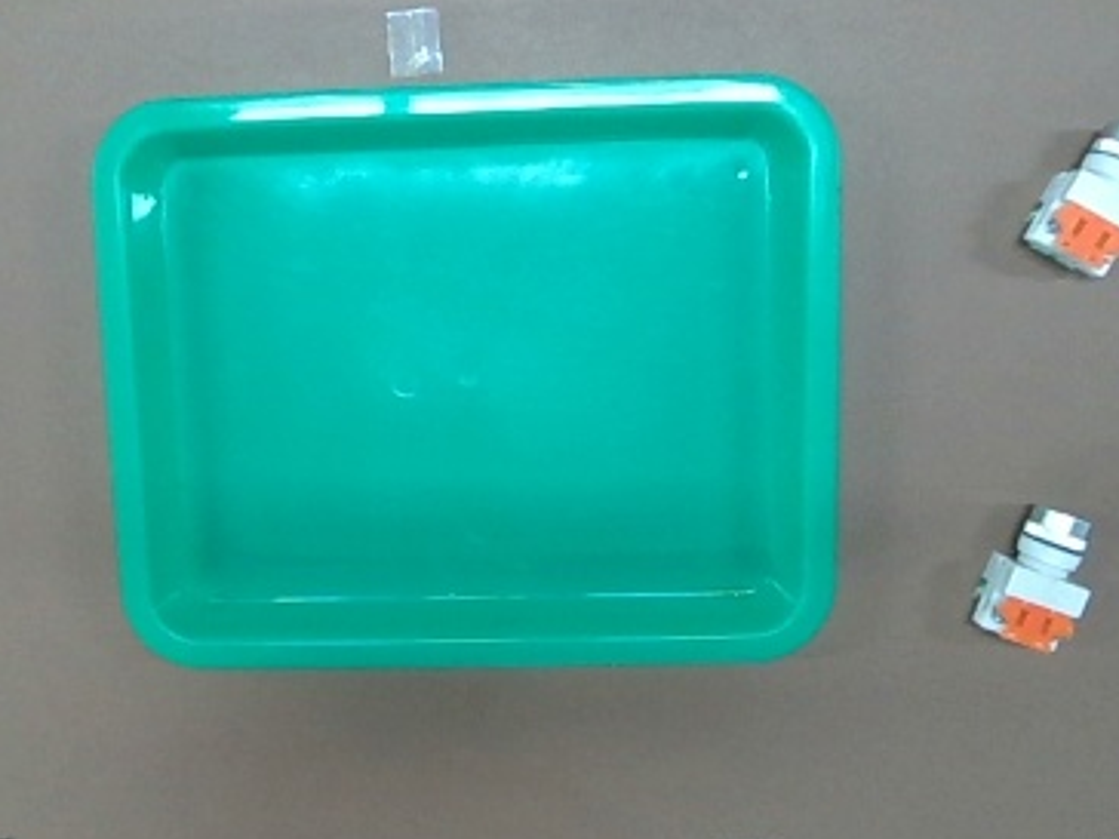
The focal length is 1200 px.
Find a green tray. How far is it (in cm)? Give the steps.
Position in the image: (471, 379)
Endpoints: (107, 375), (841, 369)
Apparent size = sqrt((841 - 107)**2 + (375 - 369)**2) = 734 px
Actual size ~ 33.2 cm
Distance from the camera = focal length * actual size / apparent size = 1200 * 33.2 / 734 = 54.3 cm
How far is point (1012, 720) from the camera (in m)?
0.591
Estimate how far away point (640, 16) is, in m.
0.544
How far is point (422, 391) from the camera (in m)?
0.576
